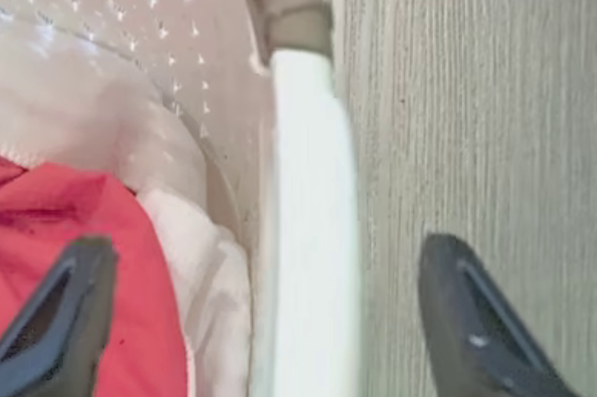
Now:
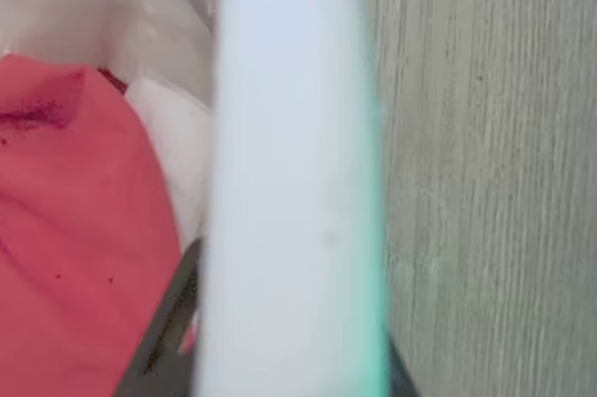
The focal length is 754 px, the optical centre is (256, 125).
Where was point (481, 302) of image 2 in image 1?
[412, 321]
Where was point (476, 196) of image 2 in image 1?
[404, 214]
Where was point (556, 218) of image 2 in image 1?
[482, 233]
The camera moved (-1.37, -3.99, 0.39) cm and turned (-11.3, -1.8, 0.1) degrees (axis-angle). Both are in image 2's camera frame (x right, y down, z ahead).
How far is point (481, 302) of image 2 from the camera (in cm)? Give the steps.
Same point in image 1: (412, 321)
Lens distortion: small
Corrected for the turn = (412, 321) rotated by (11.3, 1.8, -0.1) degrees = (432, 169)
Parallax in y = 169 - 302 = -133 px
Pixels from centre = 169 - 125 = 44 px
Depth = (focal length × move down - pixels from centre × move ahead) / parallax = (754 × (-3.99) - 44 × 0.39) / (-133) = (-3008.46 - 17.16) / (-133) = -3025.62 / (-133) = 22.7 cm
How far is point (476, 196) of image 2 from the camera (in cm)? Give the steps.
Same point in image 1: (404, 214)
Lens distortion: small
Corrected for the turn = (404, 214) rotated by (11.3, 1.8, -0.1) degrees = (428, 65)
Parallax in y = 65 - 196 = -131 px
Pixels from centre = 65 - 125 = -60 px
Depth = (focal length × move down - pixels from centre × move ahead) / parallax = (754 × (-3.99) - (-60) × 0.39) / (-131) = (-3008.46 - (-23.4)) / (-131) = -2985.06 / (-131) = 22.8 cm
